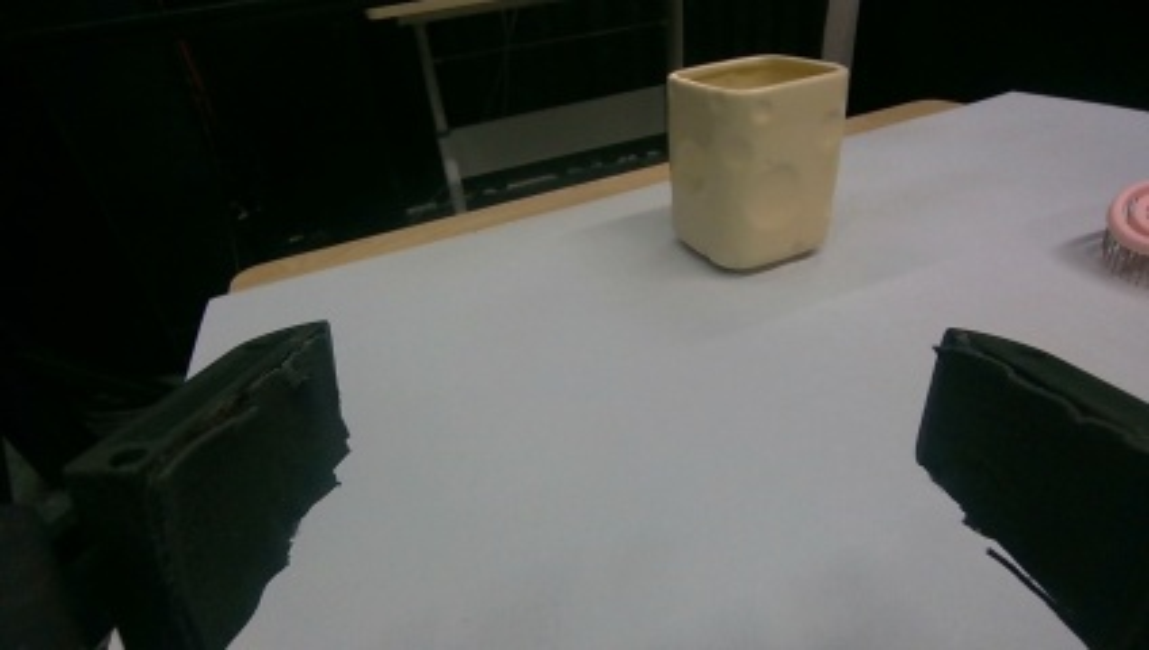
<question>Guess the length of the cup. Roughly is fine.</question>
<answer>14 centimeters</answer>
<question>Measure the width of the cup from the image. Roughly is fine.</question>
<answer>10 centimeters</answer>
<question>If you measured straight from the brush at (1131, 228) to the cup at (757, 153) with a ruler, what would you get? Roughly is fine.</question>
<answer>20 centimeters</answer>
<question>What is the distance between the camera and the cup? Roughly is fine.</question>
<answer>32 centimeters</answer>
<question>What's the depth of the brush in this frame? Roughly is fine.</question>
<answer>31 centimeters</answer>
